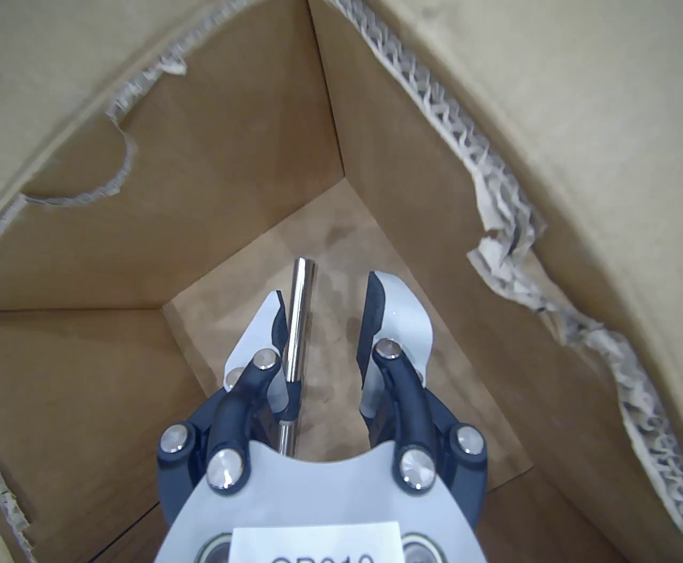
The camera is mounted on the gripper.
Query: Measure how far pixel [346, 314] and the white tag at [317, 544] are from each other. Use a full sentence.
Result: The vector from pixel [346, 314] to the white tag at [317, 544] has a length of 17 centimetres.
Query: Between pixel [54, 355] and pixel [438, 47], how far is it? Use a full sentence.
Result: Taking depth into account, pixel [438, 47] and pixel [54, 355] are 25 centimetres apart.
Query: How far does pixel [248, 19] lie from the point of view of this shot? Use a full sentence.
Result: As far as I can tell, pixel [248, 19] is 9 centimetres from the camera.
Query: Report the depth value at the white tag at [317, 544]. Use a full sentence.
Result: From the lens, the white tag at [317, 544] is about 5 centimetres away.
